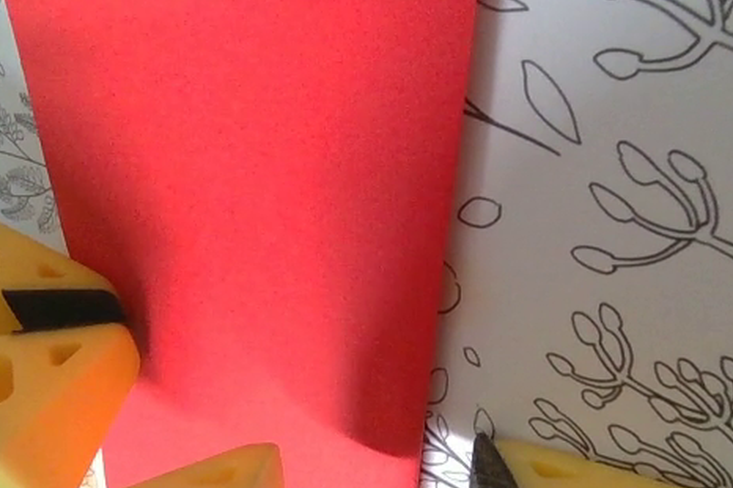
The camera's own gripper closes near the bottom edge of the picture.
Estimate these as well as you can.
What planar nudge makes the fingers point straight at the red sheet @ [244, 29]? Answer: The offset is 2.2 cm to the left and 6.0 cm up.
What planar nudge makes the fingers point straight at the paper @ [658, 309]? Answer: The offset is 3.2 cm to the right and 3.3 cm up.
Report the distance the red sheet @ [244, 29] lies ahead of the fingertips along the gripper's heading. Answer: Roughly 3.0 cm.
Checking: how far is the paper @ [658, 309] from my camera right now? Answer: I'd estimate 7.2 cm.
